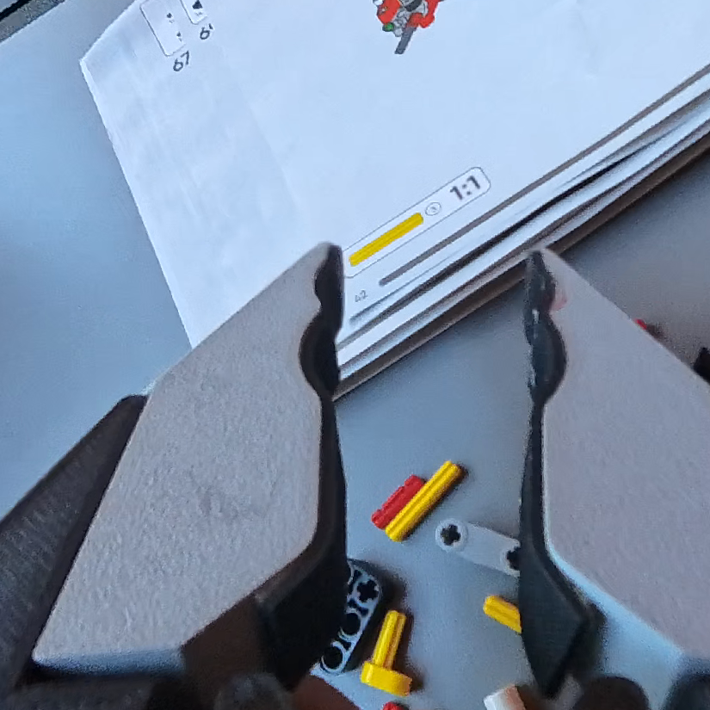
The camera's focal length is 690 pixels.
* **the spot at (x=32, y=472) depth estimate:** 8.9 inches.
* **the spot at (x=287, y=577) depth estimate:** 2.8 inches.
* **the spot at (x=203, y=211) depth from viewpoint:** 9.2 inches.
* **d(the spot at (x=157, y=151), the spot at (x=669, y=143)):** 6.8 inches.
